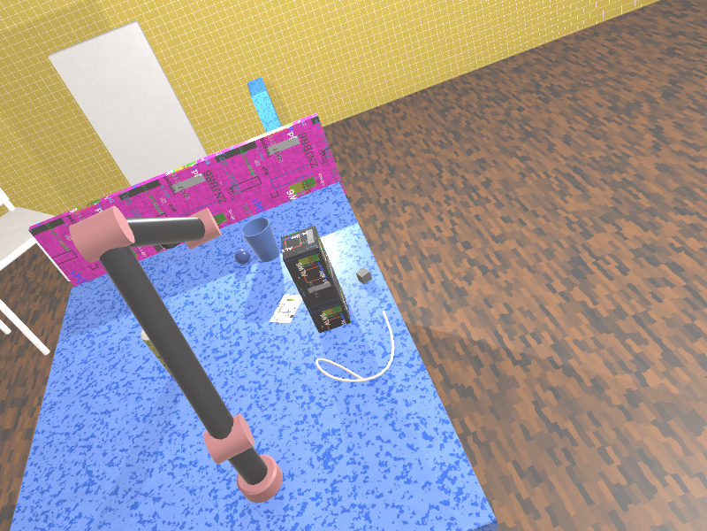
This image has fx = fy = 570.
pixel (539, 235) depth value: 2.19 m
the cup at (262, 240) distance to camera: 1.40 m
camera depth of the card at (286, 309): 1.29 m
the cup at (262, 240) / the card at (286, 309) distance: 0.21 m
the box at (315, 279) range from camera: 1.11 m
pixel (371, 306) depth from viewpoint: 1.22 m
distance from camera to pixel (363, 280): 1.27 m
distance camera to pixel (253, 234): 1.45 m
